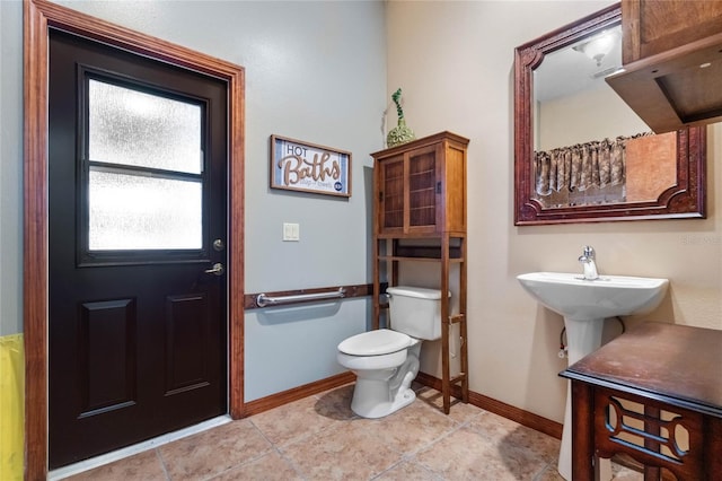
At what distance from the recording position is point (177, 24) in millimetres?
1771

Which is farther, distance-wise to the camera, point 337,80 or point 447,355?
point 337,80

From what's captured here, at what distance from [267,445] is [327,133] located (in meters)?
1.88

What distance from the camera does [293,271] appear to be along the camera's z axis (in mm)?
2176

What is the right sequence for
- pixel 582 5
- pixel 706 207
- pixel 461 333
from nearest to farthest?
1. pixel 706 207
2. pixel 582 5
3. pixel 461 333

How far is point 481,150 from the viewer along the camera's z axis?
6.90 ft

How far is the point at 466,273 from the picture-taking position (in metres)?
2.17

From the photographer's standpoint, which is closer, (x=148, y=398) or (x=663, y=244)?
(x=663, y=244)

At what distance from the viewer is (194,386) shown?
187 cm

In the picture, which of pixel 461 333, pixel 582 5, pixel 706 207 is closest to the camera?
pixel 706 207

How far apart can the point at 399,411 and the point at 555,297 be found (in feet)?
3.74

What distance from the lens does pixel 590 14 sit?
164 cm

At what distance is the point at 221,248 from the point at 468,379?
1.71m

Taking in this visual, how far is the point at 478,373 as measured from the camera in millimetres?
2109

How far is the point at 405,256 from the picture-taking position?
2477mm

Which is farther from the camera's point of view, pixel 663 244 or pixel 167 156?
pixel 167 156

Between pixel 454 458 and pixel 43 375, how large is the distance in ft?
6.03

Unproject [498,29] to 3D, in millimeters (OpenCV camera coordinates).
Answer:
(810, -1243, 2014)

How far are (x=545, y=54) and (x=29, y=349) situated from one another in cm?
277

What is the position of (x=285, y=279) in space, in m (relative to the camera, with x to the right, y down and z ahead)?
(-0.47, 0.24, 2.14)

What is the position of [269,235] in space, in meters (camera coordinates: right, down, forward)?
(-0.56, -0.03, 2.07)

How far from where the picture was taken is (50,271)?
1492mm

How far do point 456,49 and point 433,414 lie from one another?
2.29 metres
